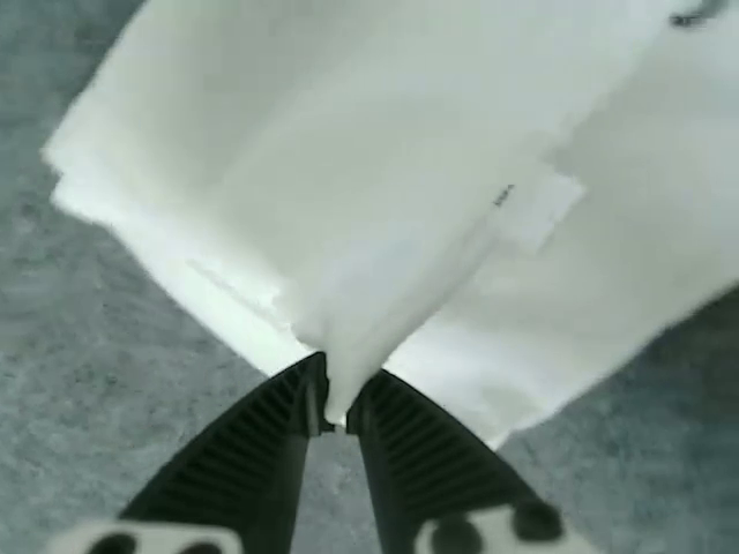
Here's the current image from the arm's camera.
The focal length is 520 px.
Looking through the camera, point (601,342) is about 0.17m away.
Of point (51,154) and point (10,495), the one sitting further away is point (10,495).
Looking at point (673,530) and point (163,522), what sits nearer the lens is point (163,522).
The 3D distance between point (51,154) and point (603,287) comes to 0.17m.
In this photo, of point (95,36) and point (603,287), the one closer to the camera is point (95,36).
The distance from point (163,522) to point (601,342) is 0.14m.
